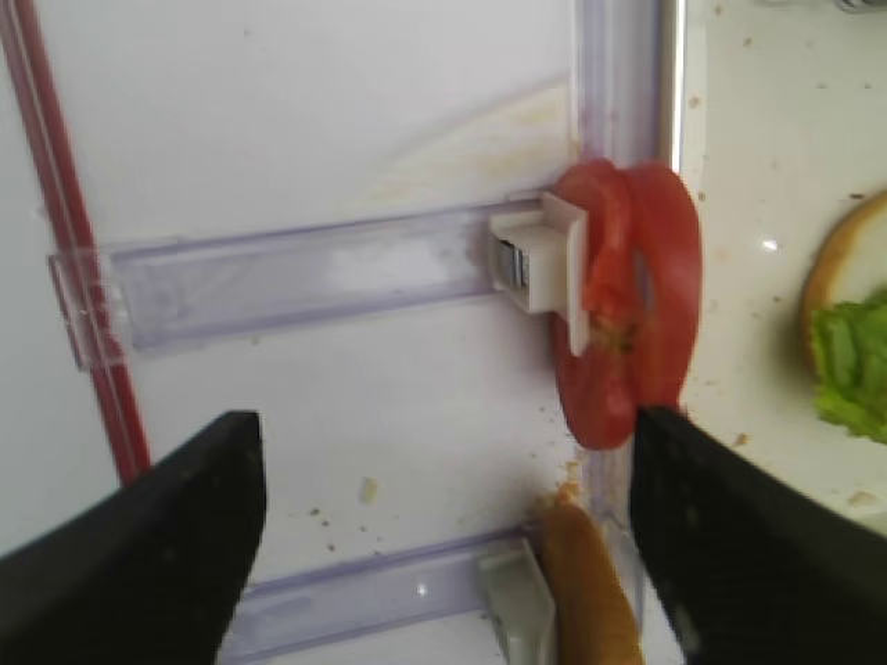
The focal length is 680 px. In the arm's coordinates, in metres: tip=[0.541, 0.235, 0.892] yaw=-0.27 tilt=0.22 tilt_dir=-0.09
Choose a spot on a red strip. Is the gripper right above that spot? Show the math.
Red strip: at (20, 27)
Where the gripper would land: (372, 272)
Error right in the picture ≈ -0.094 m
Error up in the picture ≈ 0.076 m
Picture right, in the arm's axes = (cos(yaw), sin(yaw)) = (cos(-0.27), sin(-0.27)) = (0.964, -0.267)
Picture up, in the arm's axes = (-sin(yaw), cos(yaw)) = (0.267, 0.964)
Move = error right × picture right + error up × picture up = -0.094 × (0.964, -0.267) + 0.076 × (0.267, 0.964) = (-0.070, 0.098) m
Goal = tip + move = (0.541, 0.235) + (-0.070, 0.098) = (0.471, 0.333) m
Length of the move = √((-0.070)² + 0.098²) = 0.120 m
Lined up (within 0.02 m)? 0.120 ≥ 0.02, so no
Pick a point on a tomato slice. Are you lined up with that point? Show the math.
Tomato slice: at (632, 366)
Where the gripper would land: (372, 272)
Error right in the picture ≈ 0.067 m
Error up in the picture ≈ -0.016 m
Picture right, in the arm's axes = (cos(yaw), sin(yaw)) = (cos(-0.27), sin(-0.27)) = (0.964, -0.267)
Picture up, in the arm's axes = (-sin(yaw), cos(yaw)) = (0.267, 0.964)
Move = error right × picture right + error up × picture up = 0.067 × (0.964, -0.267) + (-0.016) × (0.267, 0.964) = (0.060, -0.033) m
Goal = tip + move = (0.541, 0.235) + (0.060, -0.033) = (0.601, 0.202) m
Length of the move = √(0.060² + (-0.033)²) = 0.068 m
Lined up (within 0.02 m)? 0.068 ≥ 0.02, so no
